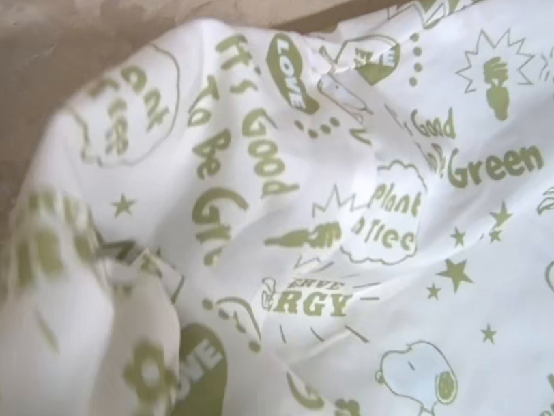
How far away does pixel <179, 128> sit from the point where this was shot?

14.9 centimeters

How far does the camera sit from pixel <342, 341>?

20.2 centimeters

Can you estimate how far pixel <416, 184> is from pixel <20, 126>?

17.5 centimeters

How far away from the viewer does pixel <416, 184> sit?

19.8 centimeters

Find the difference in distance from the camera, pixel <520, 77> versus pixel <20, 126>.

3.6 centimeters

